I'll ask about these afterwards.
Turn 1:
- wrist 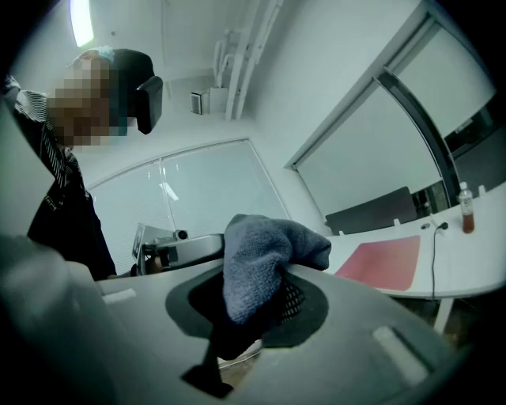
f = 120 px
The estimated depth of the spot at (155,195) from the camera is 103 centimeters.
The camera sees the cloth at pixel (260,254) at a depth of 8 centimeters.
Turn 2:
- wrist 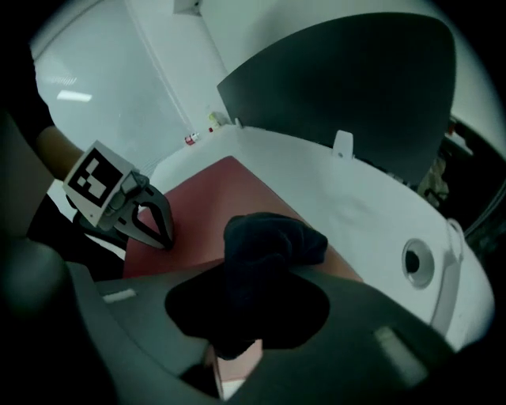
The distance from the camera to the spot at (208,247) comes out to 18 centimeters.
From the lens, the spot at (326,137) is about 22 centimeters away.
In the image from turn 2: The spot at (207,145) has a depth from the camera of 51 centimeters.
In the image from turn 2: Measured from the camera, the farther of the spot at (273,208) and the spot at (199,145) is the spot at (199,145).
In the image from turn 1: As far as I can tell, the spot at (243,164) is 138 centimeters from the camera.
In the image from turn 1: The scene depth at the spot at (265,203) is 129 centimeters.
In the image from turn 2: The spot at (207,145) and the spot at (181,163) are 15 centimeters apart.
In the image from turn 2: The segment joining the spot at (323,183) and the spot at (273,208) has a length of 10 centimeters.
